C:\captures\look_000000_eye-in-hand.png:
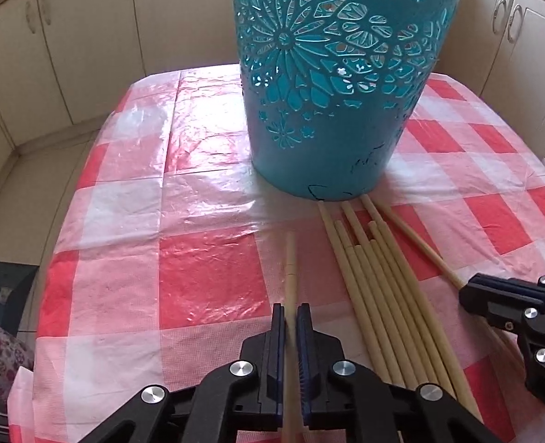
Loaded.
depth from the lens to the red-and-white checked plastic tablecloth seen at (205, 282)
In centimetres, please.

14.1 cm

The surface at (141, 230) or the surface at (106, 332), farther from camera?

the surface at (141, 230)

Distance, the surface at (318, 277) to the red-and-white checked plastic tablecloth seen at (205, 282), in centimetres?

5.8 cm

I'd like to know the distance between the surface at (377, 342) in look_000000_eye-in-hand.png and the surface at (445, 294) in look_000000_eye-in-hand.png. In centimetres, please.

5.5 cm

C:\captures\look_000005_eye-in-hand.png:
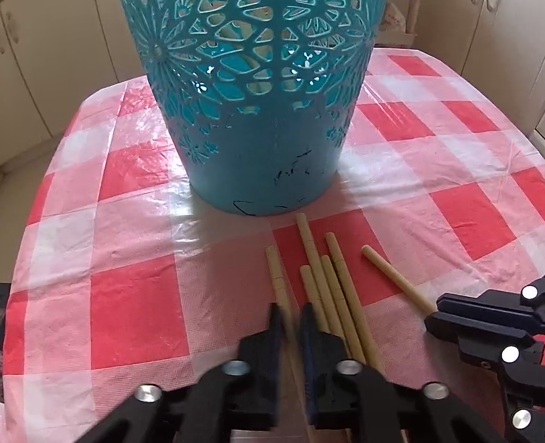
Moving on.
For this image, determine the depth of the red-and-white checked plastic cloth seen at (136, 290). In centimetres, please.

13.5 cm

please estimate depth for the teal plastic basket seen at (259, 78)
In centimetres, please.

9.0 cm

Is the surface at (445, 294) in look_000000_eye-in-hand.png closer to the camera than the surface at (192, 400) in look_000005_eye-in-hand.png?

no

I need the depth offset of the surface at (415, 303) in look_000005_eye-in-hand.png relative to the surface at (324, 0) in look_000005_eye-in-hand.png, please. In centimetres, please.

5.8 cm

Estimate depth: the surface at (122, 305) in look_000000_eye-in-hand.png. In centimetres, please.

12.9 cm

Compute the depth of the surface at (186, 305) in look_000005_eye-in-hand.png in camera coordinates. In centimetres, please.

13.1 cm

